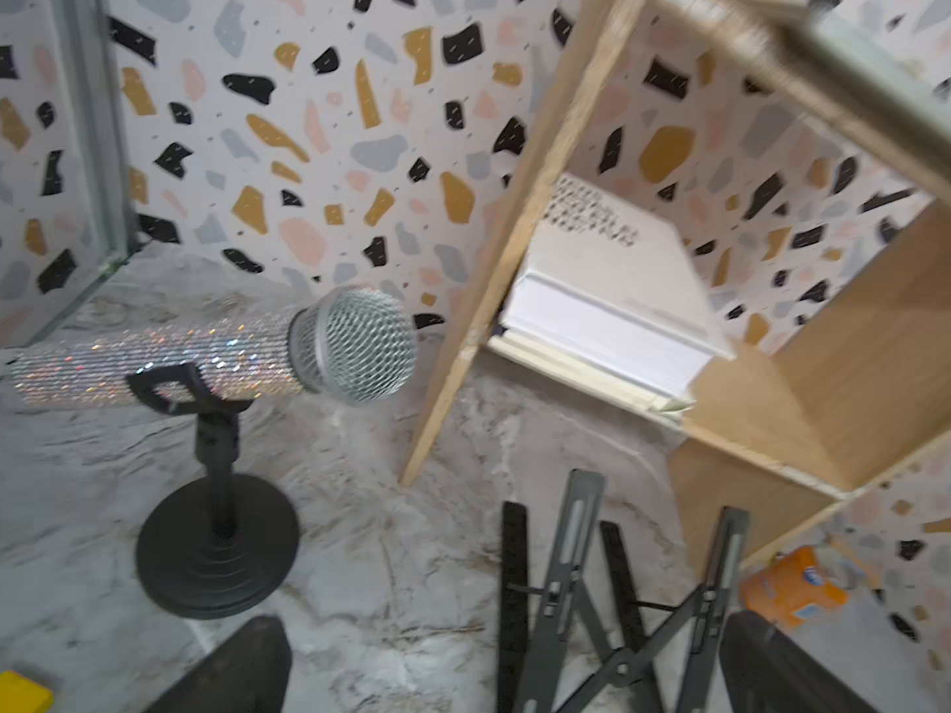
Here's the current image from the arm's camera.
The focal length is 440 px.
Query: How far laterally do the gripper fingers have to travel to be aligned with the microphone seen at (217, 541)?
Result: Left 22.6 cm
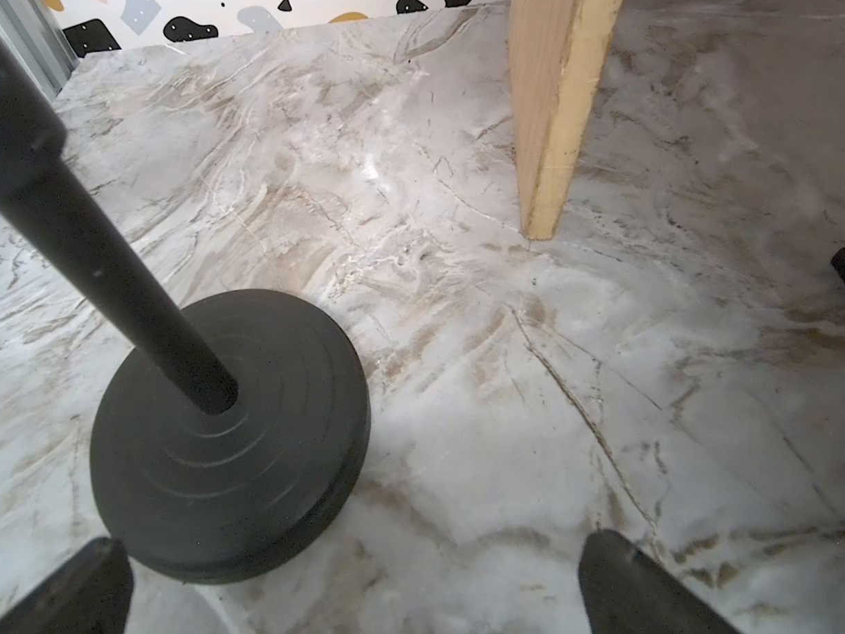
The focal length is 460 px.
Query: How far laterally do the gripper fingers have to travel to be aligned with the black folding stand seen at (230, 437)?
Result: Left 4.6 cm
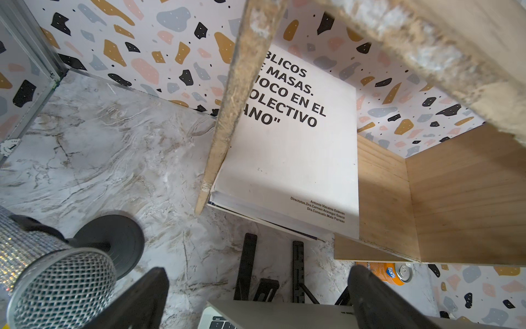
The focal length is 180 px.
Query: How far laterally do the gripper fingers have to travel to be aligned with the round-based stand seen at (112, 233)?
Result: Left 27.1 cm
